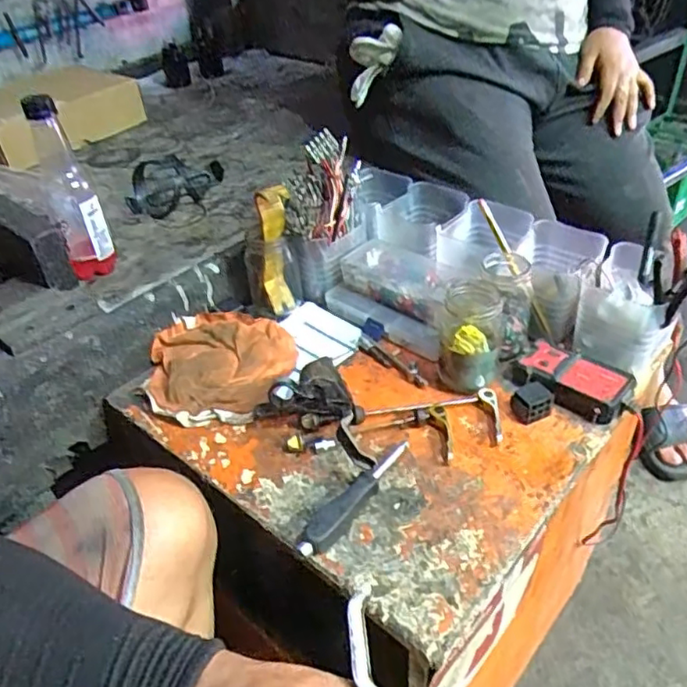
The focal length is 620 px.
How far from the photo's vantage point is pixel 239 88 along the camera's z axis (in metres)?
1.280

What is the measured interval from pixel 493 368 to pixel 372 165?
386 millimetres

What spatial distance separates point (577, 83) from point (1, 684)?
37.39 inches

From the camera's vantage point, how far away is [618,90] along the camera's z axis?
2.940 feet

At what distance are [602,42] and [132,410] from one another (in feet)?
2.694

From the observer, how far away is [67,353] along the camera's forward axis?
0.645 meters

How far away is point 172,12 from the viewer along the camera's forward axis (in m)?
1.229

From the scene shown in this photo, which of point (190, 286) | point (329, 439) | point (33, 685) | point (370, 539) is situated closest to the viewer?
point (33, 685)

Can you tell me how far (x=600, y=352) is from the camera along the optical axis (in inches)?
25.51

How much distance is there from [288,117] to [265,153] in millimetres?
143

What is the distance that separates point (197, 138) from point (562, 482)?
77.4 cm

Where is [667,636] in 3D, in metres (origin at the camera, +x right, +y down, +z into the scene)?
(0.469, 0.425, 0.903)

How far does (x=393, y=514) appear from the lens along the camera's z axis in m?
0.542

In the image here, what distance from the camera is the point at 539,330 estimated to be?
2.287ft

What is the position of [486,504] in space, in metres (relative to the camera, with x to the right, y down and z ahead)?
(0.124, 0.140, 0.540)

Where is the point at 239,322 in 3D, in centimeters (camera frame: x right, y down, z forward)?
(-12.3, -2.5, 73.7)

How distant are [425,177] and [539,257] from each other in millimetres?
196

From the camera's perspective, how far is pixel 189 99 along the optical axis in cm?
123.5

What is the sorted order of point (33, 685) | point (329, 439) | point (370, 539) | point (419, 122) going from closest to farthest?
1. point (33, 685)
2. point (370, 539)
3. point (329, 439)
4. point (419, 122)

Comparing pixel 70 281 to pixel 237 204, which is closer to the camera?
pixel 70 281

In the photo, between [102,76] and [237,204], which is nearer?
[237,204]

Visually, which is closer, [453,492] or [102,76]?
[453,492]

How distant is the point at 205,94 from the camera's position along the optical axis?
4.006ft
